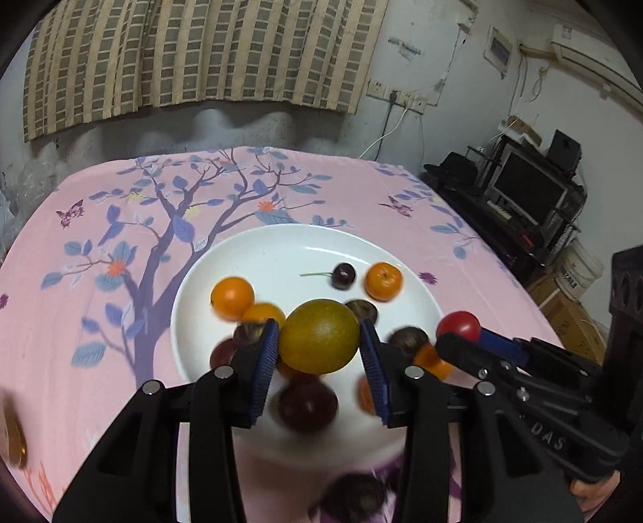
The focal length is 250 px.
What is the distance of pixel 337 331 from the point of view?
0.110 meters

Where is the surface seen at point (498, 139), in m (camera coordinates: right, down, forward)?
(1.111, -0.769, 1.074)

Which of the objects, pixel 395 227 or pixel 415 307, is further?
pixel 395 227

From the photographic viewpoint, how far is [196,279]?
209 mm

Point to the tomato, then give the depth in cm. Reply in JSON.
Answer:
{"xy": [459, 327], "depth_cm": 13.4}

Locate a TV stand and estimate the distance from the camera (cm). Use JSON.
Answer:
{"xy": [499, 223], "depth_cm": 83.4}

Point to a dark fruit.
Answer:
[354,499]

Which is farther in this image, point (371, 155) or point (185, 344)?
point (371, 155)

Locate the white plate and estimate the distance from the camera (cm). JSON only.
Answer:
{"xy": [281, 245], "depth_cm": 28.6}

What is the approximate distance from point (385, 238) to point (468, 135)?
1287 millimetres

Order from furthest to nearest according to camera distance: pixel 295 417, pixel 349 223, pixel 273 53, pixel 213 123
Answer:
pixel 213 123 > pixel 273 53 > pixel 349 223 > pixel 295 417

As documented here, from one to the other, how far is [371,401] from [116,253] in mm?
320

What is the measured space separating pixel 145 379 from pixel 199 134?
924 millimetres

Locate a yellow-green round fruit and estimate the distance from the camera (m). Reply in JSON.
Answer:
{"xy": [319, 336], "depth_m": 0.107}

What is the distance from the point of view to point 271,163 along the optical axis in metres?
0.460

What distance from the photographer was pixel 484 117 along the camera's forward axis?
1.035m

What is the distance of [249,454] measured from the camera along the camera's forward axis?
0.441 ft

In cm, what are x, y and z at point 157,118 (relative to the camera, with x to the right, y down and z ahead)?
(-60.3, -55.1, 66.2)

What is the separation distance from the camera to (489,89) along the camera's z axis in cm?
92.1

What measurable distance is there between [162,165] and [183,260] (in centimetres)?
29.2

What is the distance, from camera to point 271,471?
0.129 m

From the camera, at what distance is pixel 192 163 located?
42.0cm
